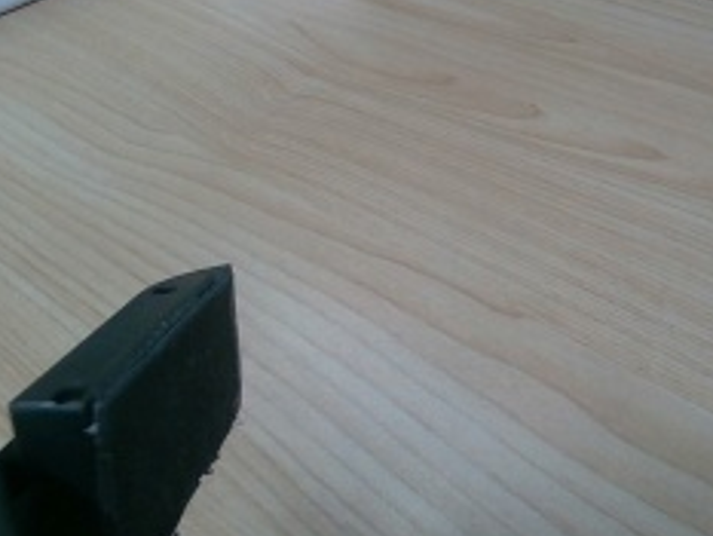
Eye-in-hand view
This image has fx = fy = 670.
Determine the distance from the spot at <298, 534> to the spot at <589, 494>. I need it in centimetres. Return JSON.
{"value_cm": 6.4}
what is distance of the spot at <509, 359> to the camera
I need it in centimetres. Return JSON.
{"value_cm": 17.0}
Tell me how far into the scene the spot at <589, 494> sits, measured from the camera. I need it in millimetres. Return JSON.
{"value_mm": 142}
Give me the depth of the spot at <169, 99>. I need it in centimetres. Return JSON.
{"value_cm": 28.2}
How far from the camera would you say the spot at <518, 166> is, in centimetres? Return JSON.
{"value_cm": 22.9}
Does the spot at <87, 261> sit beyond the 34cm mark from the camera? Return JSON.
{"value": false}
